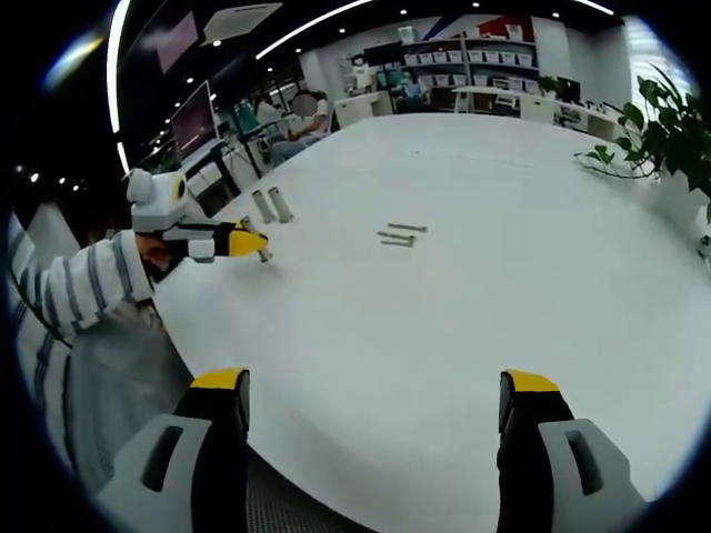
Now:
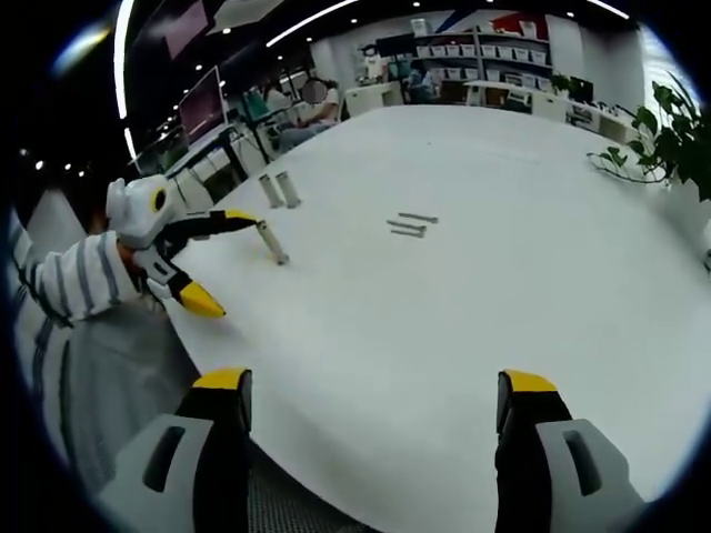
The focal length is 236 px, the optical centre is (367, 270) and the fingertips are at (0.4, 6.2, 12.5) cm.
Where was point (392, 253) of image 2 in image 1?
[384, 262]
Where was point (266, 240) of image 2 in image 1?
[260, 254]
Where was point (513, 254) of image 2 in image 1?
[504, 259]
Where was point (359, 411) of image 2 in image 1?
[355, 415]
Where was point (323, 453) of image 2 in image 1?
[323, 456]
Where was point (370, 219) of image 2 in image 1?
[362, 231]
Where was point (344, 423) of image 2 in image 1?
[340, 427]
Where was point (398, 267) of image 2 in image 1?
[390, 277]
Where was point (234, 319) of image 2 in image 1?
[232, 331]
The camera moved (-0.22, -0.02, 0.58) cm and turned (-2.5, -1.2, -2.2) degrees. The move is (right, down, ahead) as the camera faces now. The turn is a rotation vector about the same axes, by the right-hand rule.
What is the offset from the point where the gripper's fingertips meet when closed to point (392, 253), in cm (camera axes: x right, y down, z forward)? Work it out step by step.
In image 1: (384, 262)
Lens distortion: small
With the camera's turn undone = (384, 262) rotated by (2.5, 1.2, 2.2) degrees = (390, 252)
Disparity in x = 390 − 392 = -2 px, too small to triangulate
Estimated depth ≈ 25.7 cm
Right of the camera = (x − centre x) × depth ÷ focal length = (392 − 367) × 25.7 ÷ 236 = 2.7 cm
Down from the camera = (y − centre y) × depth ÷ focal length = (253 − 270) × 25.7 ÷ 236 = -1.9 cm
Offset = (right, down, depth) − fingertips = (2.7, -1.9, 25.7) − (0.4, 6.2, 12.5) = (2.3, -8.1, 13.2) cm
Between the fingers? no
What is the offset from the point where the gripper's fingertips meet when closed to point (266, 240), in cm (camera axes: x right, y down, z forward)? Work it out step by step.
In image 1: (260, 254)
Lens distortion: small
With the camera's turn undone = (260, 254) rotated by (2.5, 1.2, 2.2) degrees = (266, 240)
Disparity in x = 266 − 266 = 0 px, too small to triangulate
Estimated depth ≈ 25.9 cm
Right of the camera ≈ -11.9 cm
Down from the camera ≈ -3.5 cm
Offset = (right, down, depth) − fingertips = (-11.9, -3.5, 25.9) − (0.4, 6.2, 12.5) = (-12.3, -9.7, 13.4) cm
Between the fingers? no
